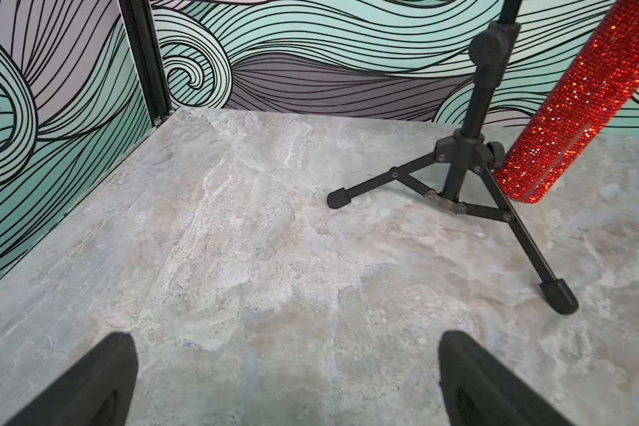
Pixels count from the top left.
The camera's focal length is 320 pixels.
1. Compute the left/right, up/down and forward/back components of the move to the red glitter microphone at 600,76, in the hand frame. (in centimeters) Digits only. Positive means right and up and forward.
(+19.7, +4.6, +13.7)
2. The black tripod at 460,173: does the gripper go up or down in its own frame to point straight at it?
down
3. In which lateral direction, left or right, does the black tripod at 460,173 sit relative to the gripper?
right
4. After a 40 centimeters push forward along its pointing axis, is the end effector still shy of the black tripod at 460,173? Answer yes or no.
no
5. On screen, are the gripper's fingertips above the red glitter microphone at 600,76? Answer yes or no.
no
